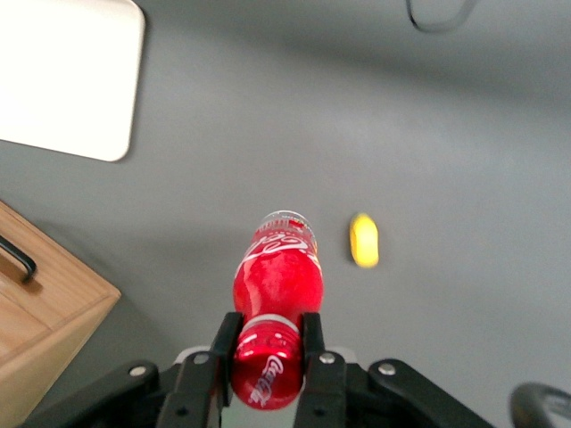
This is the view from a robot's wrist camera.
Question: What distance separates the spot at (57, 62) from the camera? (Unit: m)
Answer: Approximately 0.577 m.

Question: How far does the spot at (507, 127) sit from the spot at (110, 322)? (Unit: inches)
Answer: Approximately 31.6 in.

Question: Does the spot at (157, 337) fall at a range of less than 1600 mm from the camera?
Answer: Yes.

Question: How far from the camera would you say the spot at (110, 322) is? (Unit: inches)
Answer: Approximately 25.6 in.

